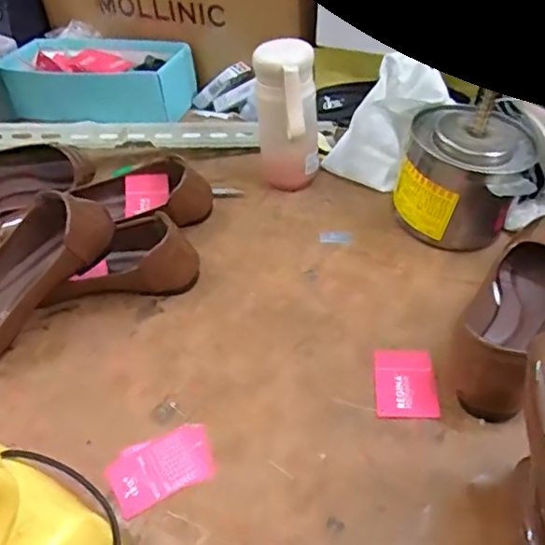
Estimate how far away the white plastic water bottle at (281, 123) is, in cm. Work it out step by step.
Endpoints: (283, 38), (290, 191)
Physical size ≈ 18.6 cm
Apparent size = √((290 - 283)² + (191 - 38)²) = 153 px
Focal length ≈ 580 px
Distance from the camera = focal length × physical size / apparent size = 580 × 18.6 / 153 = 70.5 cm
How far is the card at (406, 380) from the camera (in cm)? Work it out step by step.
Endpoints: (406, 350), (406, 418)
Physical size ≈ 6.1 cm
Apparent size = 418 - 350 = 68 px
Distance from the camera = focal length × physical size / apparent size = 580 × 6.1 / 68 = 52.0 cm
